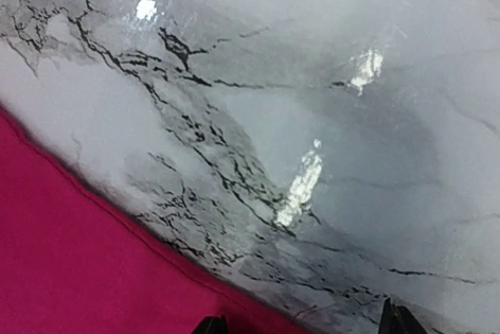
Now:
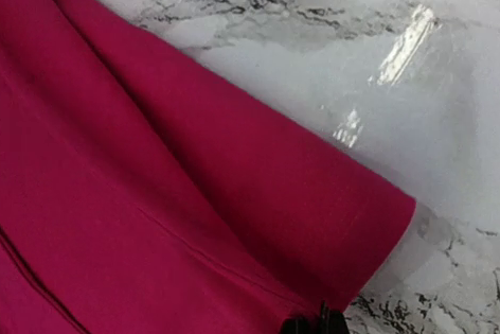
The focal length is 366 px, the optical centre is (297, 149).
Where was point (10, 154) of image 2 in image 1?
out of view
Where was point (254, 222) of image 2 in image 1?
out of view
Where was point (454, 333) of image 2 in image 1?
out of view
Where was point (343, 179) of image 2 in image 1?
out of view
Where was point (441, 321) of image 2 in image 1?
out of view
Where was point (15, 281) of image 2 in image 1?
out of view
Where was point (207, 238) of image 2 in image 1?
out of view
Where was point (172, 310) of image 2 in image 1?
out of view
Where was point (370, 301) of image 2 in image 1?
out of view
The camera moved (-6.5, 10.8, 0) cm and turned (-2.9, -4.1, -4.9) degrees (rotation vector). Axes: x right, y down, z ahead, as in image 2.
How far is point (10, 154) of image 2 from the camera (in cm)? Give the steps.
In image 1: out of view, so can't triangulate
Depth by eye ≈ 15.8 cm
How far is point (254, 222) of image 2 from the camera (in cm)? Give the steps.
In image 1: out of view, so can't triangulate
Depth by eye ≈ 13.0 cm
